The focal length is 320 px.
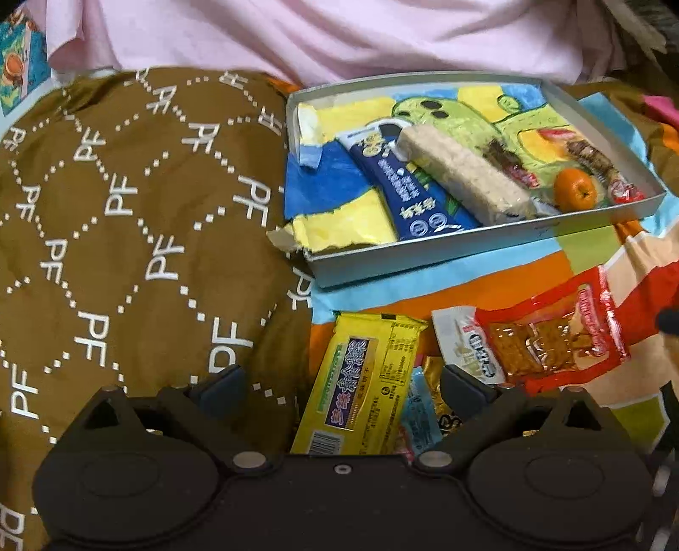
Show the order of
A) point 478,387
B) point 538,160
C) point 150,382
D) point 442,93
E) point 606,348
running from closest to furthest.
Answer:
point 478,387
point 150,382
point 606,348
point 538,160
point 442,93

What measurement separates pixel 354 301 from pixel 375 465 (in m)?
0.159

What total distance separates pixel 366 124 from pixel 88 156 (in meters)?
0.275

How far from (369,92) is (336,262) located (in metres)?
0.259

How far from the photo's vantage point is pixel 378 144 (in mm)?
263

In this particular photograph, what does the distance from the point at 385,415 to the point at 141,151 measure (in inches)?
9.62

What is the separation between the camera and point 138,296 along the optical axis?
0.166 meters

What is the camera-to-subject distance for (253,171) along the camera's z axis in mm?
206

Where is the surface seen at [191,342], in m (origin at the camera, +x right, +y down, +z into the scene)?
(-0.085, 0.028, 0.163)

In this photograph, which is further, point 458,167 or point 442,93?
point 442,93

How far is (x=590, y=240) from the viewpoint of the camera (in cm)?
19.9

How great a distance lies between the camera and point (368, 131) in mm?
286

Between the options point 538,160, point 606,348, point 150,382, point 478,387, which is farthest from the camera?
point 538,160

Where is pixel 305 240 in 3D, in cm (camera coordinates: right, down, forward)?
(-2.3, -3.2, 19.3)

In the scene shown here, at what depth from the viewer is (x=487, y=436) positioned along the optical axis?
68 mm

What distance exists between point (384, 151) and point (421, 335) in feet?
0.546

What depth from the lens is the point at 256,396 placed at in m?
0.165

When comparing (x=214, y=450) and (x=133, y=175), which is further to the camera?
(x=133, y=175)

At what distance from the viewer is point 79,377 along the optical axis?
0.143 metres

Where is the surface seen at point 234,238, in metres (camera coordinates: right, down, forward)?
(-0.066, -0.033, 0.185)

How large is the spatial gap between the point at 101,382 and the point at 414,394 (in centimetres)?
19.1

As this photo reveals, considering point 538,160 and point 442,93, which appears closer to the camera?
point 538,160

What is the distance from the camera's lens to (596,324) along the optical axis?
18.3cm
